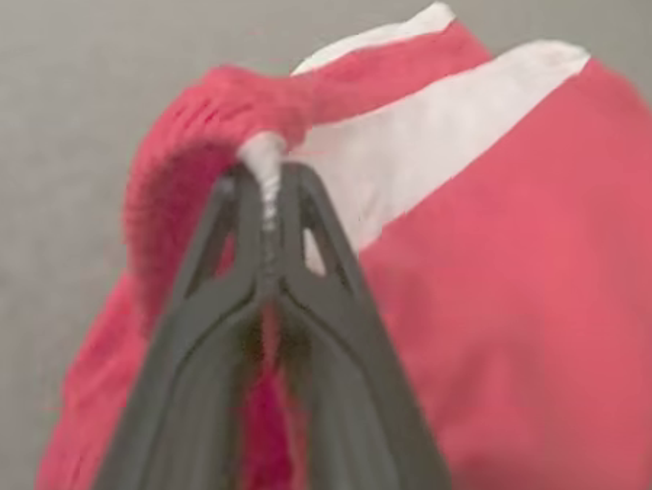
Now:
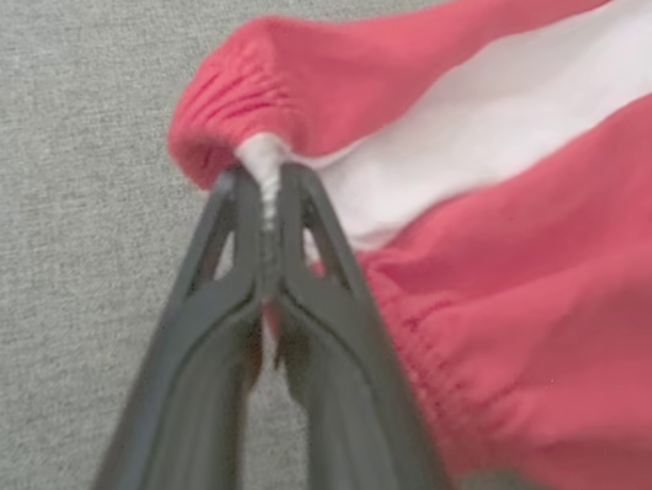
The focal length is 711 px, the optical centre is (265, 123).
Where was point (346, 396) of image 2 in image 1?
on the gripper
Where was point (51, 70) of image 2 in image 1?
out of view
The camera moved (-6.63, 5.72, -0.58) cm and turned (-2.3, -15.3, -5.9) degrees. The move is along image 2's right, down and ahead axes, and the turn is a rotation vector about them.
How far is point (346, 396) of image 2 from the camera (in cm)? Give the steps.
In image 1: it moves with the camera, so can't triangulate
Estimated depth ≈ 6.8 cm
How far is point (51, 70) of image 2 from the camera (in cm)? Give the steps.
In image 1: out of view, so can't triangulate
Estimated depth ≈ 21.5 cm
